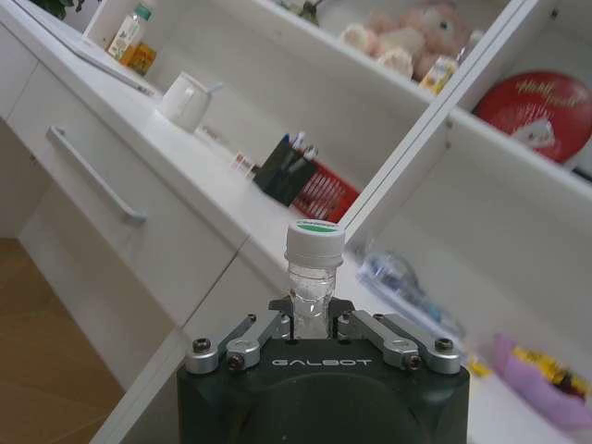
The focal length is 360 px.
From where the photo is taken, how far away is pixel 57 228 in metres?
1.202

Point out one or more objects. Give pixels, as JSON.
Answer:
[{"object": "clear plastic bottle", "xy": [314, 282]}]

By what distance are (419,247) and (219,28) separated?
91.7cm

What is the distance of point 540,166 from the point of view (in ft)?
2.013

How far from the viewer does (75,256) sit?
1.171 m

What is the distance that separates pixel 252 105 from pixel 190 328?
0.829 metres

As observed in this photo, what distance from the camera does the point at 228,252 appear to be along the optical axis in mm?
429

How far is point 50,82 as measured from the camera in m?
0.623

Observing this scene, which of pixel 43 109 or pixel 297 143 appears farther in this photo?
pixel 297 143

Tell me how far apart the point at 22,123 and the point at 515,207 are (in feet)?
3.360

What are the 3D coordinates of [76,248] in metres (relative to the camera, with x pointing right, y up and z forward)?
(-0.701, -0.075, 1.171)

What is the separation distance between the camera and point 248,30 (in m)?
1.113

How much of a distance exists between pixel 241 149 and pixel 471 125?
66.5cm

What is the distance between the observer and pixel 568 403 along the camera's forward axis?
577 mm

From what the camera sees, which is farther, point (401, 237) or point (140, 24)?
point (140, 24)

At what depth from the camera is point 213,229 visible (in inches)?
17.44

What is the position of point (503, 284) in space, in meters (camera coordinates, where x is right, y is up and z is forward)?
(0.478, -0.133, 0.811)

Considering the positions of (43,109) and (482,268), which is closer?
(43,109)
